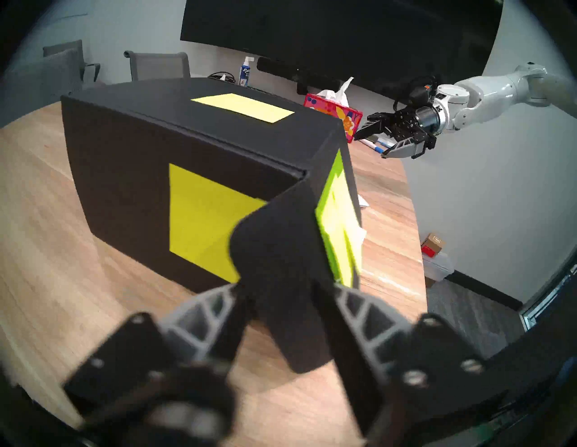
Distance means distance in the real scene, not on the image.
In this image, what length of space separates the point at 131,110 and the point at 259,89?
137.5 centimetres

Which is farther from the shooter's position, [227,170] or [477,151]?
[477,151]

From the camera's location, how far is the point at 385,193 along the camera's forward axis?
0.539 m

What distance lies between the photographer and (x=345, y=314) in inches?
3.52

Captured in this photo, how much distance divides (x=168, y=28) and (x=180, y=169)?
1846 mm

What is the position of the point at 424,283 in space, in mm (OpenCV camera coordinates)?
(207, 92, 313)

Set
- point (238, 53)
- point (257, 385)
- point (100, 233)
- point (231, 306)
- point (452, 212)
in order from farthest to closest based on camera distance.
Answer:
point (452, 212), point (238, 53), point (100, 233), point (257, 385), point (231, 306)

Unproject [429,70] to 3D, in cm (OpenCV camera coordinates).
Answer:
(66.2, -70.7, 87.7)

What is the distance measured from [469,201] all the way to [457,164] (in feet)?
0.877

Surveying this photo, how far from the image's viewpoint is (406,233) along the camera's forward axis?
0.415m

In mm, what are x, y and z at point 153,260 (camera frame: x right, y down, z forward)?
(-128, 36, 198)

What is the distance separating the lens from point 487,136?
3.326ft

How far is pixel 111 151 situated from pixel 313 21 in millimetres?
1233

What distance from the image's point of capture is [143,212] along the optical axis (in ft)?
0.533

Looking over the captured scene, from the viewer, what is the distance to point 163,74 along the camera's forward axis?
38.71 inches

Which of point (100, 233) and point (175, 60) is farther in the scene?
point (175, 60)

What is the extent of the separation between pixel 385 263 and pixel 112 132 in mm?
355

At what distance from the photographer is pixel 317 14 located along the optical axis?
0.896 metres

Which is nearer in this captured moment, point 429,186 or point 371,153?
point 371,153

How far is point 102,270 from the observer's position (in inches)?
7.56

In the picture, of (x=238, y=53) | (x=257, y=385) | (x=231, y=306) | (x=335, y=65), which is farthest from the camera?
(x=238, y=53)

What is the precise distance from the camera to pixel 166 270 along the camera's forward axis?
0.653 ft

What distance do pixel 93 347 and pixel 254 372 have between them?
0.439ft
